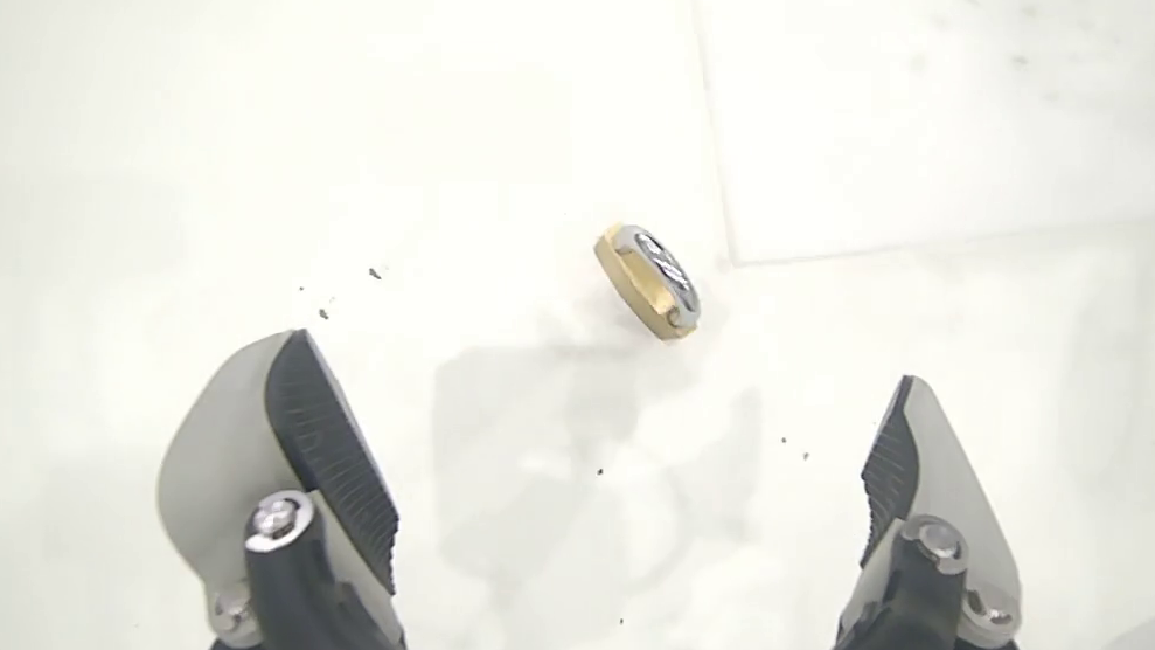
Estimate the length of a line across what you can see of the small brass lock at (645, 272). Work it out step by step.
Real size ≈ 4.5 cm
Opposite edges: (614, 225), (686, 334)
Size in pixels = √((686 - 614)² + (334 - 225)²) = 131 px
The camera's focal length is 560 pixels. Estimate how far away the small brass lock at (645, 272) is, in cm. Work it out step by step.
Depth = focal length × real size / size in pixels = 560 × 4.5 / 131 = 19.2 cm
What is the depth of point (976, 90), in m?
0.244
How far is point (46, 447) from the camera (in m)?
0.198
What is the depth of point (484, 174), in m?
0.217
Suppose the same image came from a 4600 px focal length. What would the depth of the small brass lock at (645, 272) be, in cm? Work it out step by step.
Depth = focal length × real size / size in pixels = 4600 × 4.5 / 131 = 158.0 cm
